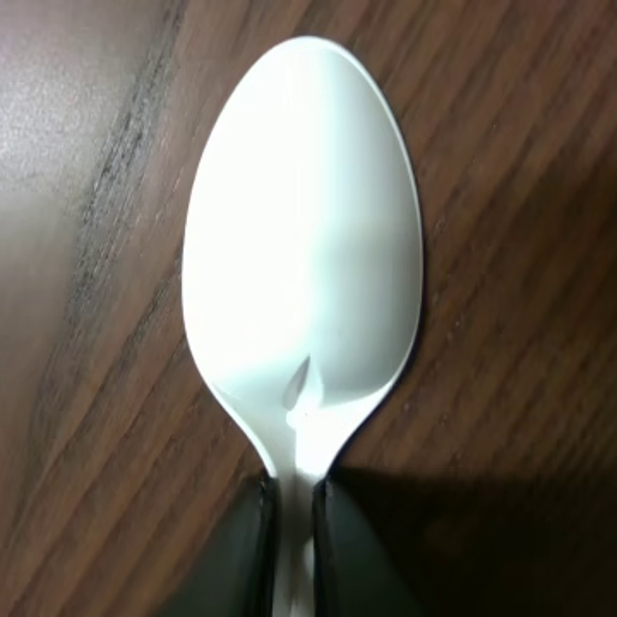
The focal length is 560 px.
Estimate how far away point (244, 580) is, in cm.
6.2
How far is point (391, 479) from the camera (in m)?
0.097
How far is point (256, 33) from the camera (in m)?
0.084
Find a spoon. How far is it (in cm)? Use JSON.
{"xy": [304, 240], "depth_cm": 8.7}
